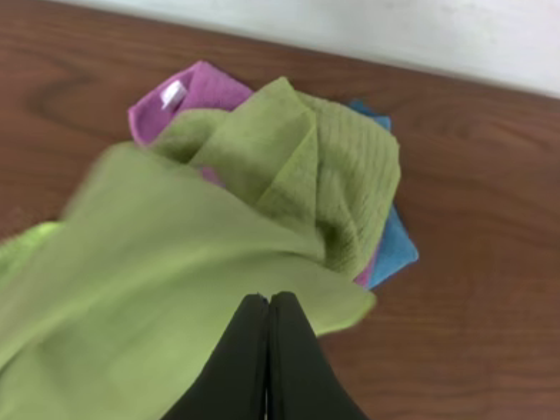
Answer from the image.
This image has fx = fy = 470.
Sweeping left in the camera image, does the gripper travel away from or toward the small white tag at (175,92)? -> toward
Is the small white tag at (175,92) closest to the left or right edge of the photo? -> left
